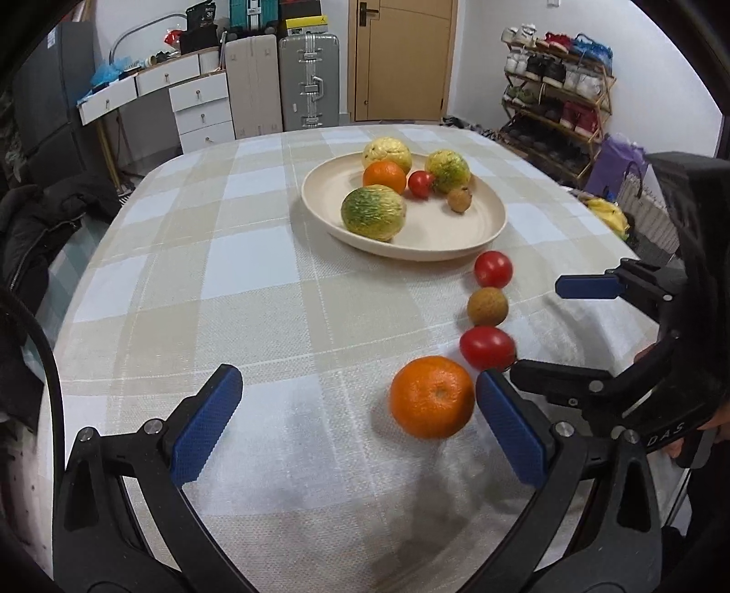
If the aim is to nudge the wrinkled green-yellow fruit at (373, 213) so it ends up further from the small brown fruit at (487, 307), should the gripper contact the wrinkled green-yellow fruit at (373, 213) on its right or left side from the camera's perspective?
right

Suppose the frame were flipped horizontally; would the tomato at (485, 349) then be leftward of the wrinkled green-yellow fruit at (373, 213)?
yes

